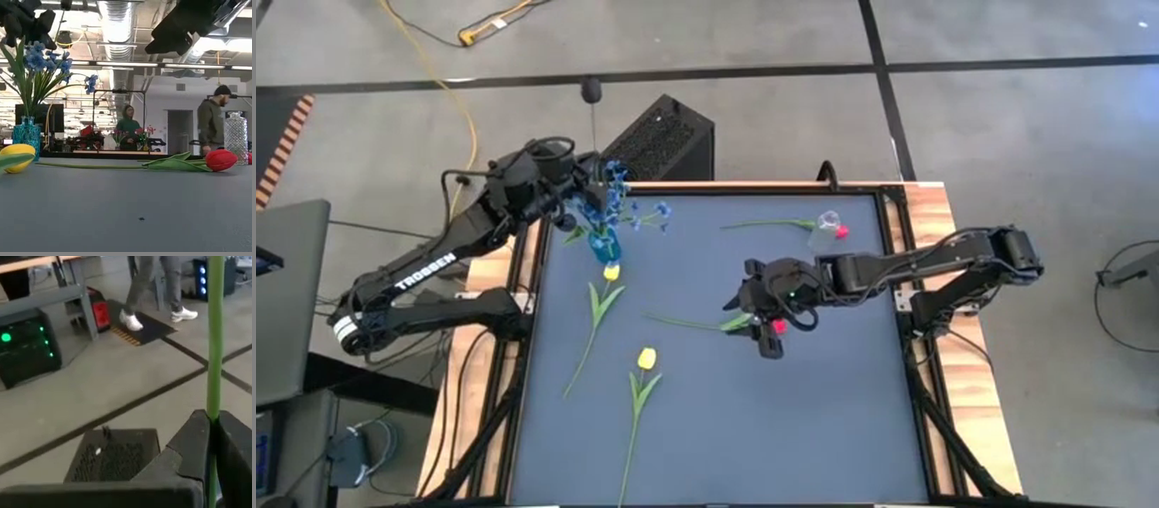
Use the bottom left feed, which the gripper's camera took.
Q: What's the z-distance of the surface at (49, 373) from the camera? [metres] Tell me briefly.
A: The surface at (49, 373) appears at a camera distance of 2.559 metres.
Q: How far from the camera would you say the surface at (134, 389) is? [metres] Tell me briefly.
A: The surface at (134, 389) sits 2.151 metres from the camera.
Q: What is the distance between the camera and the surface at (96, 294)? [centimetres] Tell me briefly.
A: From the viewpoint of this photo, the surface at (96, 294) is 292.5 centimetres away.
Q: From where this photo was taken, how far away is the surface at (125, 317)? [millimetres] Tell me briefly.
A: The estimated depth of the surface at (125, 317) from the camera is 2938 millimetres.
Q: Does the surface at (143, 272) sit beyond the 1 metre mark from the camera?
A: Yes
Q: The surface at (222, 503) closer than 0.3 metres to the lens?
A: No
